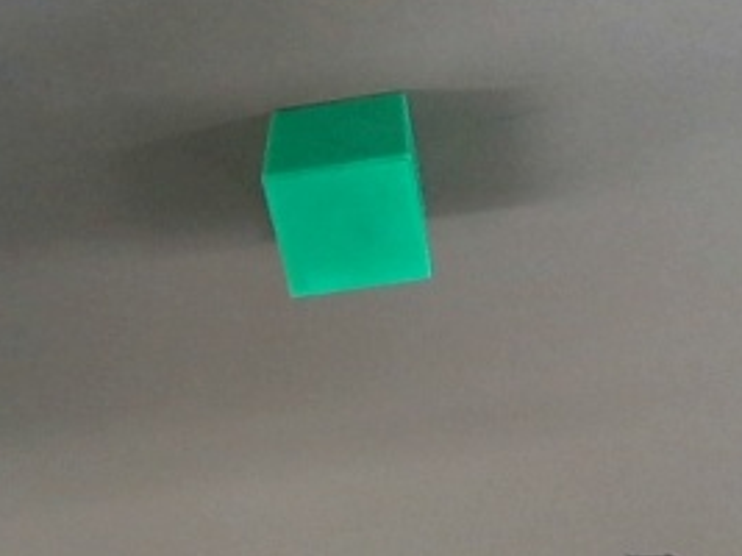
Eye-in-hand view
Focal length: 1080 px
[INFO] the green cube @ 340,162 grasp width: 4 cm
